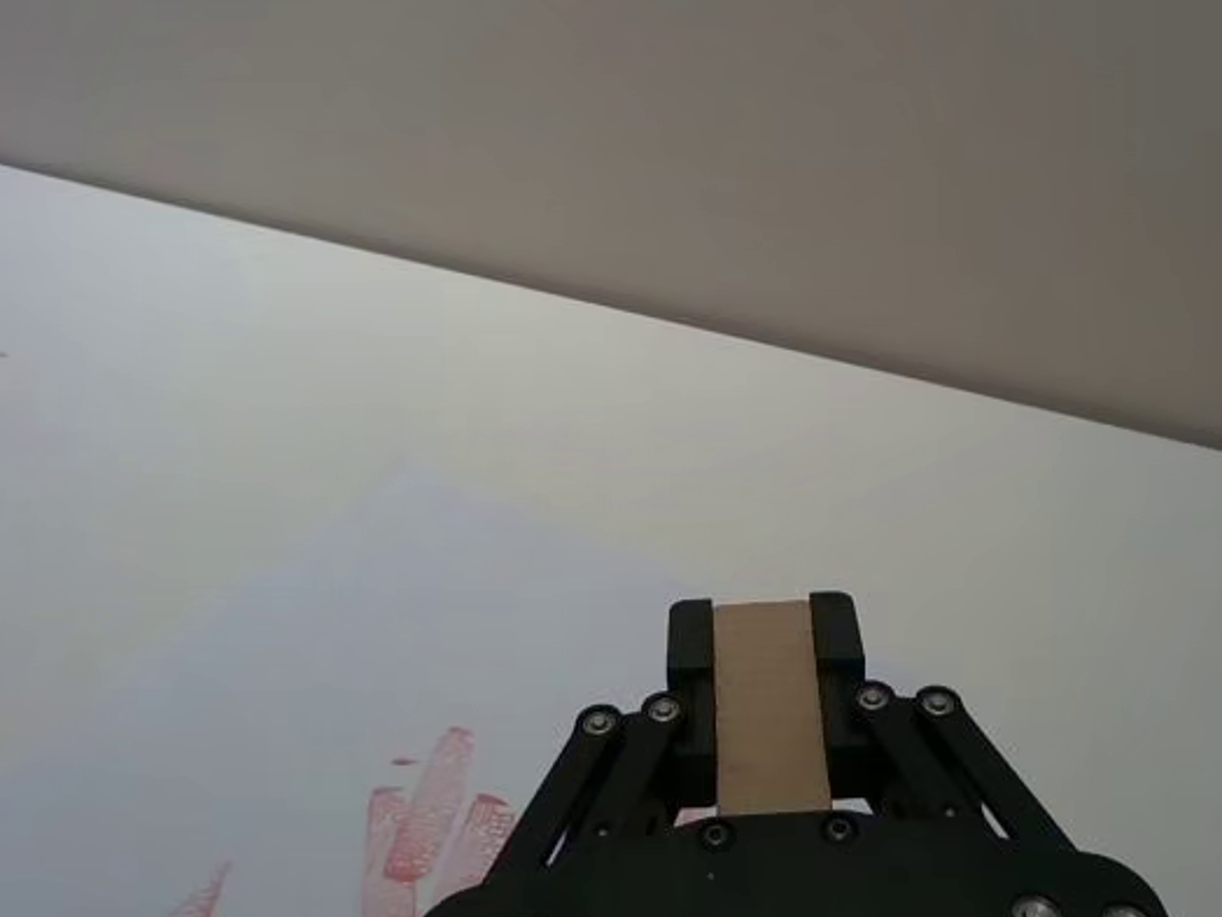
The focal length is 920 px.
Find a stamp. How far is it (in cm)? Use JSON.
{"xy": [768, 729], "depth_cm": 14.4}
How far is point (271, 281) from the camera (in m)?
0.44
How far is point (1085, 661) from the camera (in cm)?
28.5
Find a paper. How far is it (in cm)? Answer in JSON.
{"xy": [343, 619], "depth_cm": 28.6}
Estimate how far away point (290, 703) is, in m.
0.26
